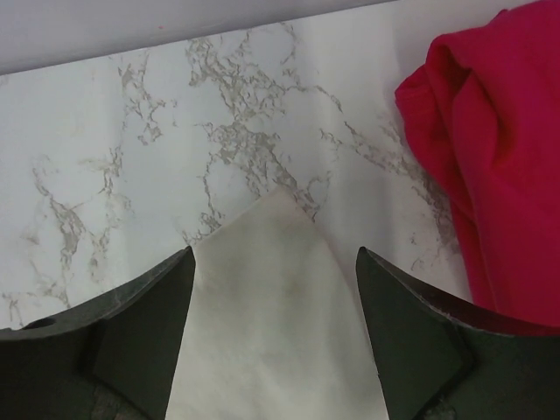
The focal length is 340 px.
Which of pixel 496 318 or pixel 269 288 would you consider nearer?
pixel 496 318

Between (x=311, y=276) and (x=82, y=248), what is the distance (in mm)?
115

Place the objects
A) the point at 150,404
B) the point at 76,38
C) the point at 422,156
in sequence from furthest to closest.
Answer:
the point at 76,38, the point at 422,156, the point at 150,404

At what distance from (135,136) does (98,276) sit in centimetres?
7.2

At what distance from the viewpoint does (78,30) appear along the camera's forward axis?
168 mm

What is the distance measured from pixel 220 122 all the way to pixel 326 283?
0.093m

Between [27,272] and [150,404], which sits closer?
[150,404]

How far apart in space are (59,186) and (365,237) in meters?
0.154

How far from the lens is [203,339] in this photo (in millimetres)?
164

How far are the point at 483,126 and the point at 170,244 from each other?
14.1 centimetres

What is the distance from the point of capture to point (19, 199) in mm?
174

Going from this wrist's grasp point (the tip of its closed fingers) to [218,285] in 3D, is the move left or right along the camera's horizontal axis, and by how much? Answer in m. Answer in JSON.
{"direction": "left", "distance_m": 0.027}

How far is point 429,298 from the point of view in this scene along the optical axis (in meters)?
0.091

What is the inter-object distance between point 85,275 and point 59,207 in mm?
37

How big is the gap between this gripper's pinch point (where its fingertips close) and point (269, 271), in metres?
0.016

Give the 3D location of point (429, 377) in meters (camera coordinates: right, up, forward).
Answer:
(0.036, -0.039, 0.080)

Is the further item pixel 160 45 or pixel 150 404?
pixel 160 45

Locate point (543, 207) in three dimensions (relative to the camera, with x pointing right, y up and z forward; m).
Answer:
(0.092, 0.001, 0.117)

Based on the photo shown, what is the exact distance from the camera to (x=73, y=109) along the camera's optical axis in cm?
17.2

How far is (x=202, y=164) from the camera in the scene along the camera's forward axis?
166 millimetres

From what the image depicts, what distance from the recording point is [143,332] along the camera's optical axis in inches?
3.72

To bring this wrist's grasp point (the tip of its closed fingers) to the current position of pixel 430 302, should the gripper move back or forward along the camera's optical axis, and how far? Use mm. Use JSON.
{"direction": "back", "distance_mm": 61}

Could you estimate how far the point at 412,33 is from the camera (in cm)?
16.0

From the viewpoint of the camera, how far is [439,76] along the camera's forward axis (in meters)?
0.132

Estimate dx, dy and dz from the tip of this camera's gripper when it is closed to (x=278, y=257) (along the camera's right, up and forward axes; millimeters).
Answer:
(2, -1, 13)

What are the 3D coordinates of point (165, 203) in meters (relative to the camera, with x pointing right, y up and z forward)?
(-0.055, 0.004, 0.167)

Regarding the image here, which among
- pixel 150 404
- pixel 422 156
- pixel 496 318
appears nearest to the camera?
pixel 496 318
